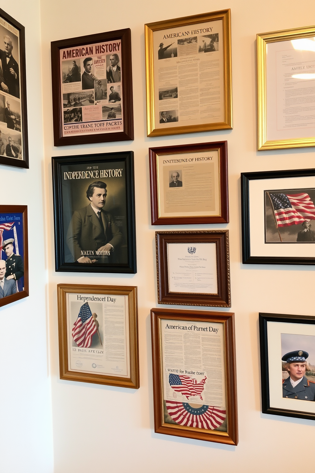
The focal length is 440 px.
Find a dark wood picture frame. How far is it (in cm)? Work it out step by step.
Location: (228, 374)
Edge pixels: (186, 310), (205, 440)
Span in the image = sqrt((205 - 186)**2 + (440 - 310)**2) = 131 px
Real span ~ 44.4 cm
Distance from the camera = focal length * real span / span in the image = 440 * 44.4 / 131 = 149.1 cm
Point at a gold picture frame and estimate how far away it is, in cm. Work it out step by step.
Location: (191, 55)
Edge pixels: (180, 133), (197, 14)
Span in the image = sqrt((197 - 180)**2 + (133 - 14)**2) = 120 px
Real span ~ 39.5 cm
Distance from the camera = focal length * real span / span in the image = 440 * 39.5 / 120 = 144.8 cm
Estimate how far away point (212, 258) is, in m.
1.47
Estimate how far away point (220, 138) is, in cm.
146.1
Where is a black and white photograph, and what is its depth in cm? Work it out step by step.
Location: (95, 213)
Edge pixels: (93, 156), (97, 271)
Span in the image = sqrt((97 - 93)**2 + (271 - 156)**2) = 115 px
Real span ~ 41.0 cm
Distance from the camera = focal length * real span / span in the image = 440 * 41.0 / 115 = 156.9 cm
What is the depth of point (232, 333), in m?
1.46
